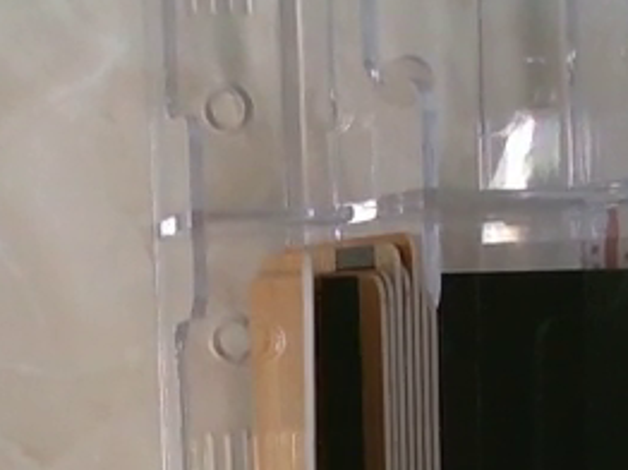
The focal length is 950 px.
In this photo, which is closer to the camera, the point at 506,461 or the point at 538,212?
the point at 506,461

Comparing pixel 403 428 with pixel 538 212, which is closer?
pixel 403 428

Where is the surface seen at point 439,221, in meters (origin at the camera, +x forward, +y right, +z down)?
(0.157, 0.021, -0.002)

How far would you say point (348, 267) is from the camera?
107 mm

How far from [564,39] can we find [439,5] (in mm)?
22

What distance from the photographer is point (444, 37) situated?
6.27 inches

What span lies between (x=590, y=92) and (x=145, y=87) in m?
0.074

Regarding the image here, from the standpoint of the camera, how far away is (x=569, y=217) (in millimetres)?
160

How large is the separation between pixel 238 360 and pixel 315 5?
0.192 feet

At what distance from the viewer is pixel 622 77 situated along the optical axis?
0.164 metres

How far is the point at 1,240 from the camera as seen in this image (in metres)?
0.147

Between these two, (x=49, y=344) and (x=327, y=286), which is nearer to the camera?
(x=327, y=286)

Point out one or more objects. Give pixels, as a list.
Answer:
- thin beige card [286,444]

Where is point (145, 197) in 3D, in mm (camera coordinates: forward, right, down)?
(151, -27, -6)

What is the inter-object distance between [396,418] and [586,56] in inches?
3.49

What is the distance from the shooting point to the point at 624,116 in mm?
164

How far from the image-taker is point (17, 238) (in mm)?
148

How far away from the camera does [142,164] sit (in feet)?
0.496
